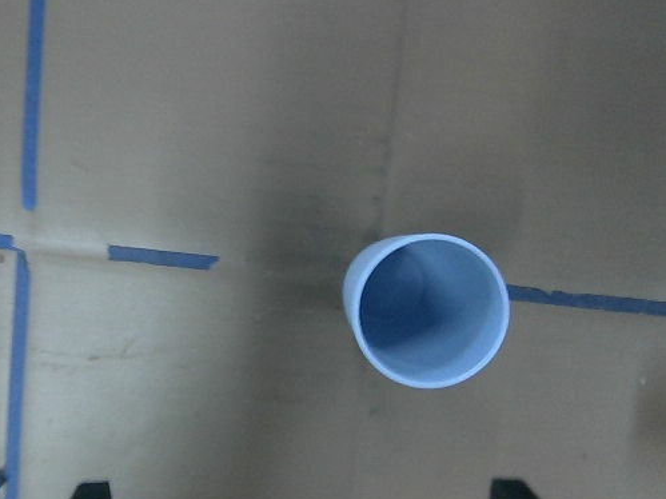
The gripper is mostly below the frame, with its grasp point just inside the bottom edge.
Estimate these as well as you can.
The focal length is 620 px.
How deep is the cup at x=426, y=295 relative to the fingertips, in the gripper's pointing direction (inches)? Leave out the unit.
9.8

Is the robot's tool lined up with the cup at x=426, y=295, allowing 2 in of error?
No

